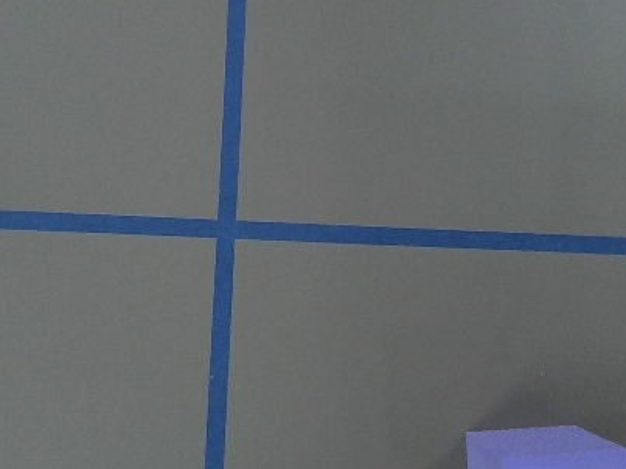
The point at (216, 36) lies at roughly 40 cm from the camera.
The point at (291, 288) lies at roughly 39 cm from the camera.
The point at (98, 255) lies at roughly 38 cm from the camera.
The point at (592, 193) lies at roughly 40 cm from the camera.
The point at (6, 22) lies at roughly 39 cm from the camera.
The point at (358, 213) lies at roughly 39 cm from the camera.
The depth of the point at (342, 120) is 40 cm.
